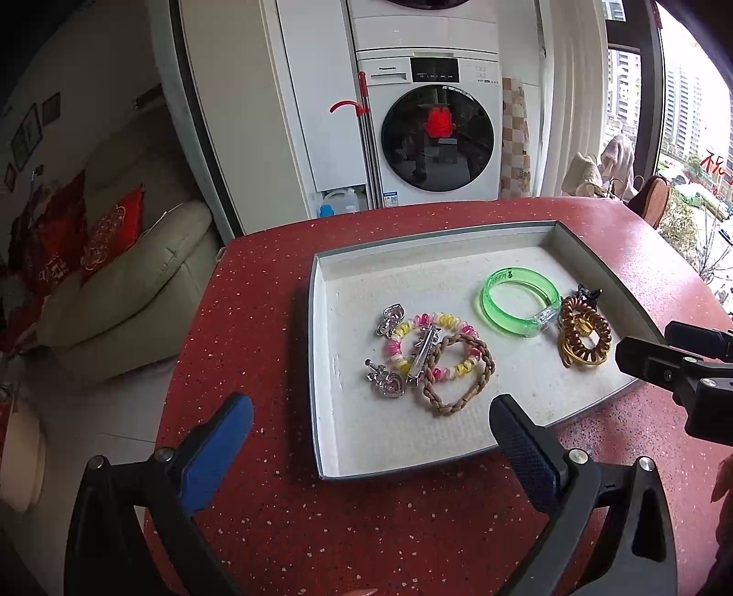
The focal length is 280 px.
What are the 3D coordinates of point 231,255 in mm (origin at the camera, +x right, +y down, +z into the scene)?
(-206, -86, 379)

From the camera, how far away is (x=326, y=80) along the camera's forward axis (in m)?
0.809

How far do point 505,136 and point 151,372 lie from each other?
1.913 m

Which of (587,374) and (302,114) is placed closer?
(587,374)

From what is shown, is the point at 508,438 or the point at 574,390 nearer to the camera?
the point at 508,438

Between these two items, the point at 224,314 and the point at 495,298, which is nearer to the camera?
the point at 495,298

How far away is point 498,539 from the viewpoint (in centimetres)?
11.5

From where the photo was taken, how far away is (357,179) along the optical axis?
3.771 ft

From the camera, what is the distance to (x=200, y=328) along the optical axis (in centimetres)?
28.0

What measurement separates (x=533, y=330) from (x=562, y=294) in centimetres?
7.4

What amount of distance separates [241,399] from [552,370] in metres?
0.211

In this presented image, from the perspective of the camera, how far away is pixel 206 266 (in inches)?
33.57

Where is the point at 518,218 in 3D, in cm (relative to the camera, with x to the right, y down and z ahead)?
(21.4, -13.6, 35.1)

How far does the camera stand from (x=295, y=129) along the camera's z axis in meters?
0.847

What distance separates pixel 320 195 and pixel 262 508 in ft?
4.083

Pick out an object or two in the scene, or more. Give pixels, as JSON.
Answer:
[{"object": "beaded bracelet", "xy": [395, 348]}]

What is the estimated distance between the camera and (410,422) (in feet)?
0.589

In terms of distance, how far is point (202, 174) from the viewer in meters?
0.762
